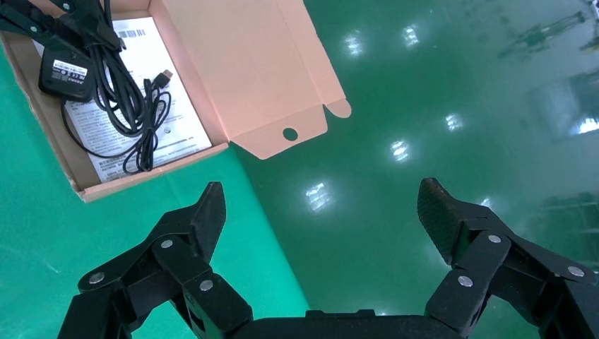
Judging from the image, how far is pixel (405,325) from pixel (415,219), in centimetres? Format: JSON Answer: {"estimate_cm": 68.0}
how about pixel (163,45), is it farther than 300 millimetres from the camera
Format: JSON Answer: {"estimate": true}
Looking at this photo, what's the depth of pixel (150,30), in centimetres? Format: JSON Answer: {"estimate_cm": 44.9}
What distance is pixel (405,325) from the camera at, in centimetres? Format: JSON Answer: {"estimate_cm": 6.7}
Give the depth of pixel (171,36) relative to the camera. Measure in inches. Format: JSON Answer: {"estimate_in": 17.1}
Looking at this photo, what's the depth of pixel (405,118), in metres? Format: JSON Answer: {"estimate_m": 0.751}
